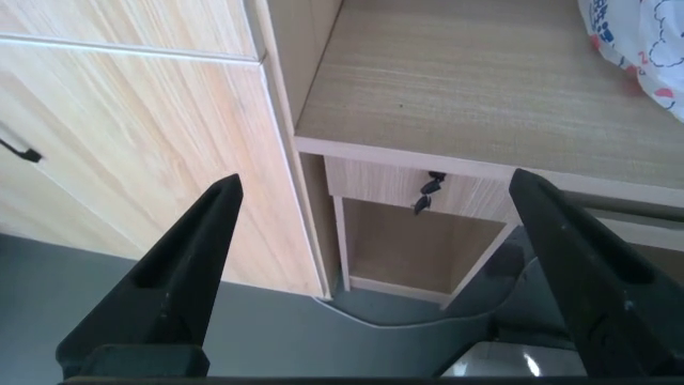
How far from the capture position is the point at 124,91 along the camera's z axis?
1.172 ft

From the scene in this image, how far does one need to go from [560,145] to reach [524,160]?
0.162 ft

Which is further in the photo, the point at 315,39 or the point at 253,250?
the point at 253,250

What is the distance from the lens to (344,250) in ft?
2.395

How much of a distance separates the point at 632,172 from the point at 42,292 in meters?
1.391

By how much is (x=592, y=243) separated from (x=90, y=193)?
0.694m

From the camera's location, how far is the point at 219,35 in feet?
0.931

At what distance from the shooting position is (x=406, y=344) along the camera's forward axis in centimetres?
90.4

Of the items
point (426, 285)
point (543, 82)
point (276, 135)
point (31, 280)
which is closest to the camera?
point (276, 135)

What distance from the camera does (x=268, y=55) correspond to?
1.020 feet

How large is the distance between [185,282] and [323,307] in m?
0.921

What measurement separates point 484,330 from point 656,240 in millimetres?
547

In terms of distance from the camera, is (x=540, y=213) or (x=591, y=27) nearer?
(x=540, y=213)

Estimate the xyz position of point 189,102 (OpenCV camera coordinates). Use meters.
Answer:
(-0.152, -0.098, 0.355)

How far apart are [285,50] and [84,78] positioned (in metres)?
0.210

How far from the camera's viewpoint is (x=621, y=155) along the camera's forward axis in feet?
1.212

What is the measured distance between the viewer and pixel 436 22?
1.655 feet

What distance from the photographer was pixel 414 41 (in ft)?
1.585

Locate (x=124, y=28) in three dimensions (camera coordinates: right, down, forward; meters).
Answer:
(-0.181, -0.144, 0.292)

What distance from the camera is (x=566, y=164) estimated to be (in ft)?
1.200

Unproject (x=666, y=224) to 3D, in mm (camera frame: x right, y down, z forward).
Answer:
(413, 32, 433)

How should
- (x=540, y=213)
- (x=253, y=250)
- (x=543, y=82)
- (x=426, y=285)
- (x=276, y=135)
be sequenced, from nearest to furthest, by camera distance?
(x=540, y=213), (x=276, y=135), (x=543, y=82), (x=253, y=250), (x=426, y=285)
